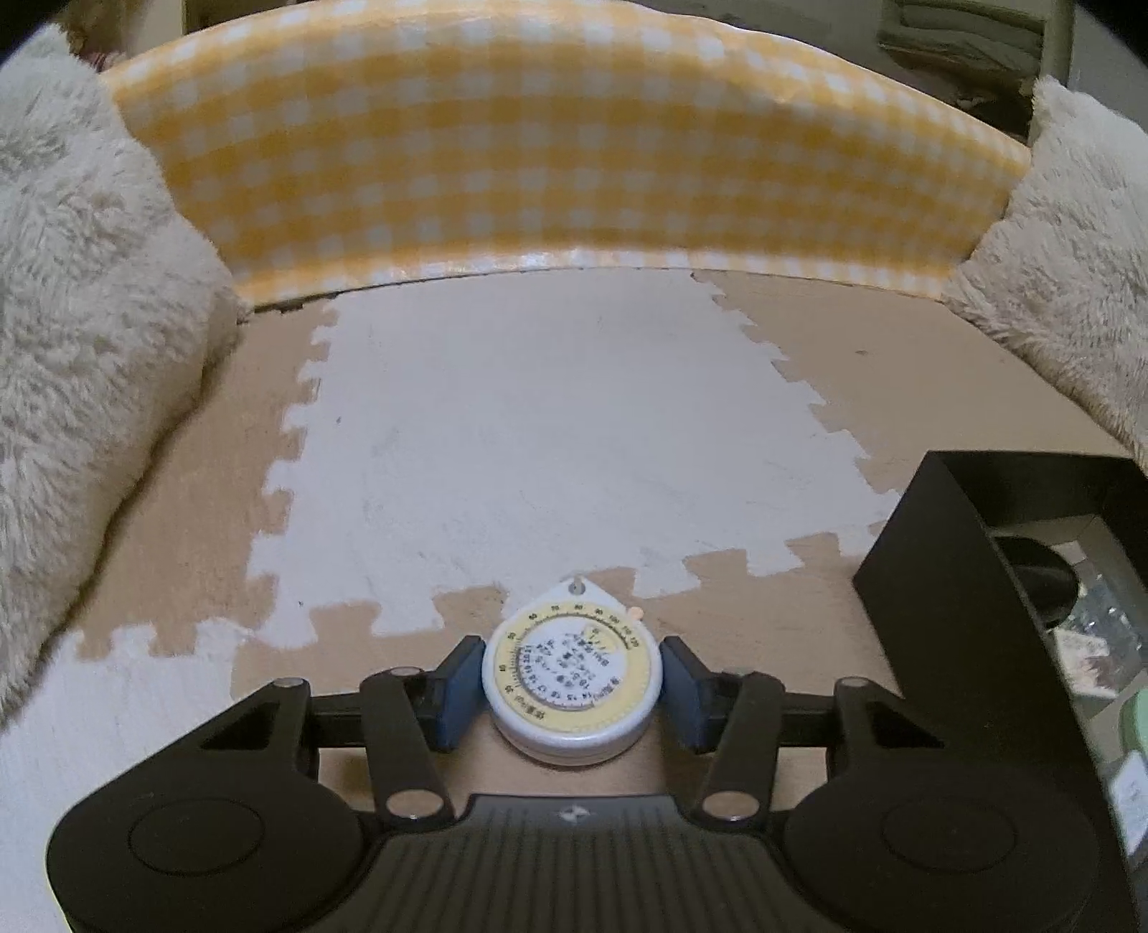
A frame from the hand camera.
Input: If the lens is focused on the round tape measure, should I tell the photographer to turn the focus farther or nearer to sharpen the yellow checked bolster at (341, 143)?
a) nearer b) farther
Output: b
Input: When a scanner sweeps this picture from top to bottom, does it reach the yellow checked bolster later than the round tape measure?
a) no b) yes
Output: a
Input: If we want the round tape measure and the yellow checked bolster less likely to touch, which way should the round tape measure be nudged sideways in the picture, left or right?
a) left b) right
Output: b
Input: If you cropped rows off the bottom of the photo one at a time, which of the round tape measure or the yellow checked bolster would disappear first?
a) the yellow checked bolster b) the round tape measure
Output: b
Input: If image x increased to the left instead, would the x of the yellow checked bolster minus the x of the round tape measure be negative or positive?
a) negative b) positive
Output: b
